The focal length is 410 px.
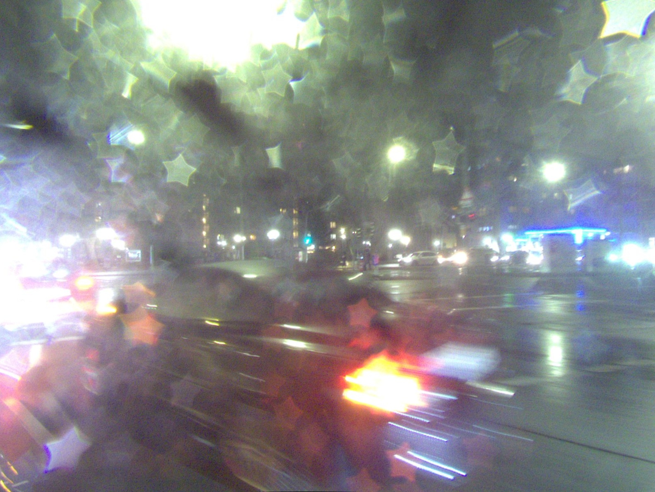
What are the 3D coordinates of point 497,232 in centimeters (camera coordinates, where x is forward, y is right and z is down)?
(7268, 2964, -232)

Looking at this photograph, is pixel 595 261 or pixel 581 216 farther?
pixel 581 216

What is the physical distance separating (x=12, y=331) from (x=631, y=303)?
1464cm

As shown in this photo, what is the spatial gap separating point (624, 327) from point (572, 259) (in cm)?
1605

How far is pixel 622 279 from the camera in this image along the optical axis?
19279 mm

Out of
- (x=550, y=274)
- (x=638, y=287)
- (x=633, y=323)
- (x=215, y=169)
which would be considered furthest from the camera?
(x=215, y=169)

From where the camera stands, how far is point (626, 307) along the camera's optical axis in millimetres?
10644

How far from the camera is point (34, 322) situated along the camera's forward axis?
23.2 ft

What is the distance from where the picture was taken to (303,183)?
77716mm

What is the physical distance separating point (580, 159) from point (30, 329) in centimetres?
9339

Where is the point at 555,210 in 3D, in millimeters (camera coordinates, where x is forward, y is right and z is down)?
(78832, 42914, -6450)

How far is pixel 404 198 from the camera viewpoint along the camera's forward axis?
54.7 metres

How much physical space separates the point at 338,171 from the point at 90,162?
4235 centimetres

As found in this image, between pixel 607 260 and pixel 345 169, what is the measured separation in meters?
55.2

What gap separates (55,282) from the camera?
7.40m

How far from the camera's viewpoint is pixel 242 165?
4513 centimetres

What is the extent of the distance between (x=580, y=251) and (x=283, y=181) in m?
59.6

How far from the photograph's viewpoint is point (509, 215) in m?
73.3

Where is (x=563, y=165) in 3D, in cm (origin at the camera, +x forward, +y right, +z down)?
(7957, 4470, -1487)

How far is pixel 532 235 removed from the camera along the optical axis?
75420 mm

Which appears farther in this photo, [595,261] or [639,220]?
[639,220]

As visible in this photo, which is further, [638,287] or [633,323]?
[638,287]

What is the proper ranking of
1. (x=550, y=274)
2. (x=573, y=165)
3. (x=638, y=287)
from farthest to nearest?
(x=573, y=165) > (x=550, y=274) > (x=638, y=287)
